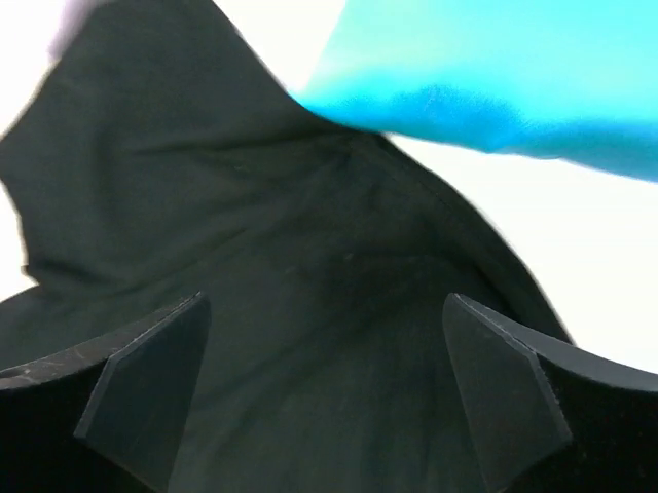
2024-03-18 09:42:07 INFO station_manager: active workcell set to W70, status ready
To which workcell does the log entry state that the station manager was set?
Workcell W70
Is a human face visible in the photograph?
No, there is none.
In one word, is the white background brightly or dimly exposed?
Brightly
Does pixel (177, 417) appear deeper in the image than pixel (453, 179)?
no
How far would I have to move to get from pixel (465, 377) to the spot near (494, 71) in a straight line, in m? Use a full sentence.
The 3D distance between pixel (465, 377) and the spot near (494, 71) comes to 0.117 m.
am i right that the spot near (494, 71) is further from camera than pixel (465, 377)
yes
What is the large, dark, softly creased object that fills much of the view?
A piece of black fabric
